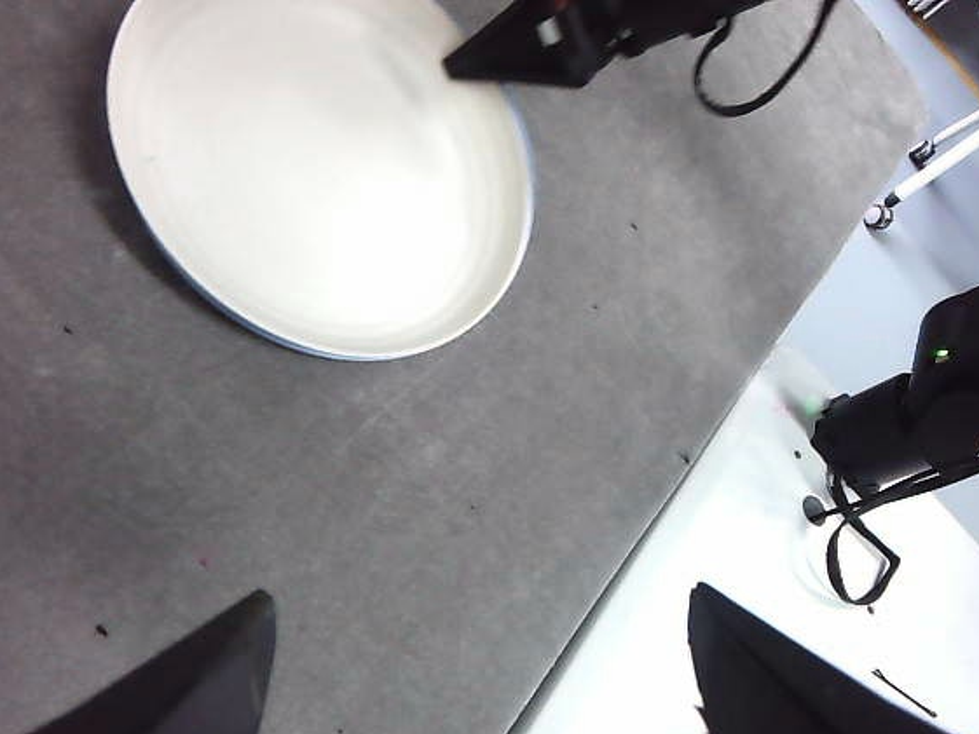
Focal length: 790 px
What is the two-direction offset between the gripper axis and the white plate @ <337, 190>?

left by 7.7 centimetres / up by 3.8 centimetres

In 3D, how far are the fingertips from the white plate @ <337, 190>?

33.5 centimetres

